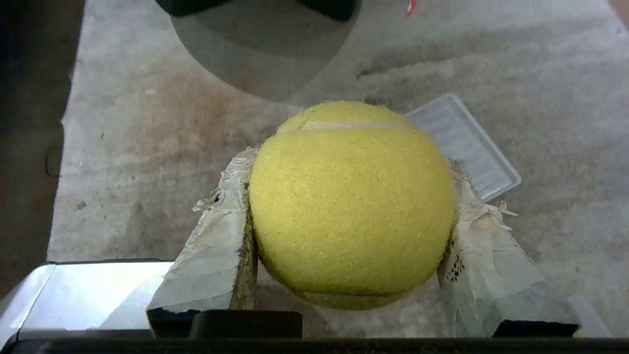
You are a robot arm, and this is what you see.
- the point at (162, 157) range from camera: 79.9 cm
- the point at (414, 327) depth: 62.0 cm
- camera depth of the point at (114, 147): 82.2 cm
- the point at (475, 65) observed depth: 81.7 cm
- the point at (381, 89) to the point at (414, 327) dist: 56.0 cm
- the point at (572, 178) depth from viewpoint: 69.6 cm
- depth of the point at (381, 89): 81.3 cm
